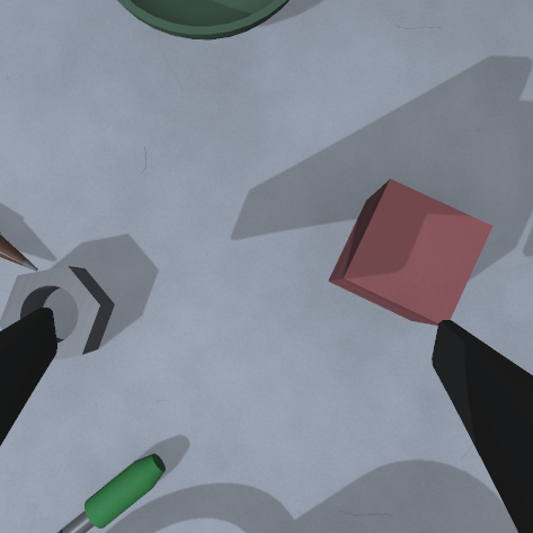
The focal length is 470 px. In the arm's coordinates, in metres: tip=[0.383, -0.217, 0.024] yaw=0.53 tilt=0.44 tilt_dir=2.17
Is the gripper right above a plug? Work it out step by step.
Plug: at (105, 505)
Going straight down, the gripper lands at: (249, 324)
Error right in the image ≈ -0.049 m
Error up in the image ≈ -0.064 m
Image right, in the arm's axes = (cos(yaw), sin(yaw)) = (cos(0.53), sin(0.53)) = (0.863, 0.506)
Image up, in the arm's axes = (-sin(yaw), cos(yaw)) = (-0.506, 0.863)
Move = error right × image right + error up × image up = -0.049 × (0.863, 0.506) + (-0.064) × (-0.506, 0.863) = (-0.010, -0.080) m
New position = tip + move = (0.383, -0.217) + (-0.010, -0.080) = (0.373, -0.297) m
Length of the move = √((-0.010)² + (-0.080)²) = 0.081 m
Lined up (within 0.02 m)? 0.081 ≥ 0.02, so no
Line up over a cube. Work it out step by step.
Cube: at (410, 254)
Going straight down, the gripper lands at: (249, 324)
Error right in the image ≈ 0.051 m
Error up in the image ≈ 0.026 m
Image right, in the arm's axes = (cos(yaw), sin(yaw)) = (cos(0.53), sin(0.53)) = (0.863, 0.506)
Image up, in the arm's axes = (-sin(yaw), cos(yaw)) = (-0.506, 0.863)
Move = error right × image right + error up × image up = 0.051 × (0.863, 0.506) + 0.026 × (-0.506, 0.863) = (0.031, 0.048) m
New position = tip + move = (0.383, -0.217) + (0.031, 0.048) = (0.414, -0.169) m
Length of the move = √(0.031² + 0.048²) = 0.057 m
Lined up to begin with (within 0.02 m)? 0.057 ≥ 0.02, so no
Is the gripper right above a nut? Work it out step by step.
Nut: at (86, 298)
Going straight down, the gripper lands at: (249, 324)
Error right in the image ≈ -0.057 m
Error up in the image ≈ 0.009 m
Image right, in the arm's axes = (cos(yaw), sin(yaw)) = (cos(0.53), sin(0.53)) = (0.863, 0.506)
Image up, in the arm's axes = (-sin(yaw), cos(yaw)) = (-0.506, 0.863)
Move = error right × image right + error up × image up = -0.057 × (0.863, 0.506) + 0.009 × (-0.506, 0.863) = (-0.054, -0.021) m
New position = tip + move = (0.383, -0.217) + (-0.054, -0.021) = (0.329, -0.238) m
Length of the move = √((-0.054)² + (-0.021)²) = 0.058 m
Lined up (within 0.02 m)? 0.058 ≥ 0.02, so no
